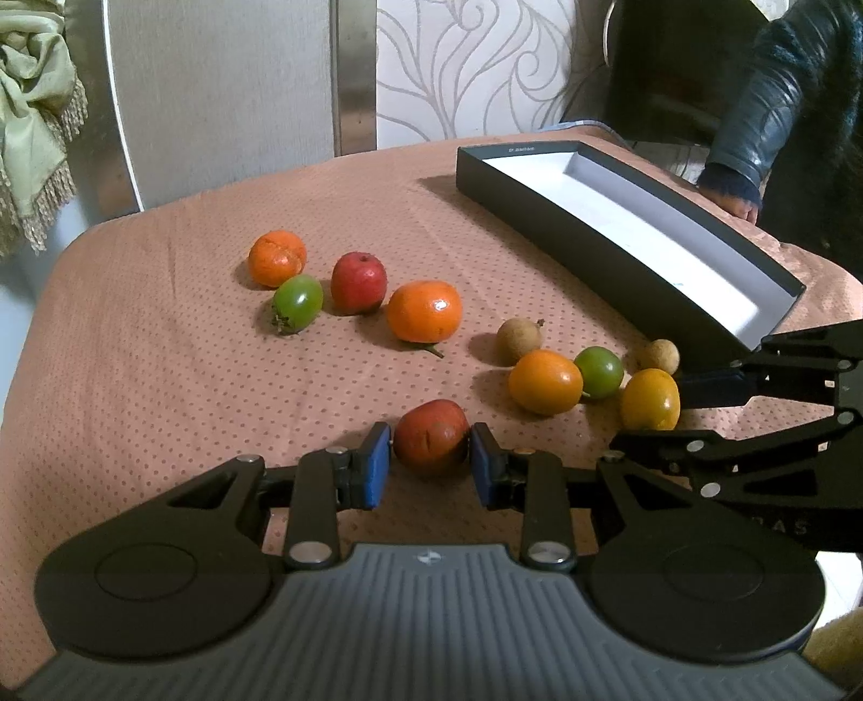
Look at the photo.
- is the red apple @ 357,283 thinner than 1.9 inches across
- Yes
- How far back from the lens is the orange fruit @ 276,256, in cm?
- Its depth is about 23.6 centimeters.
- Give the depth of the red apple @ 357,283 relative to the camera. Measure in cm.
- Approximately 22.0 centimeters.
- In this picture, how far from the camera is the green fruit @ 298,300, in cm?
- The green fruit @ 298,300 sits about 21.0 centimeters away.
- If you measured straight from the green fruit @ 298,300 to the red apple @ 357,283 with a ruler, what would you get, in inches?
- Straight line: 1.4 inches.
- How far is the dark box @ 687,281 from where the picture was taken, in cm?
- The depth is 28.5 centimeters.
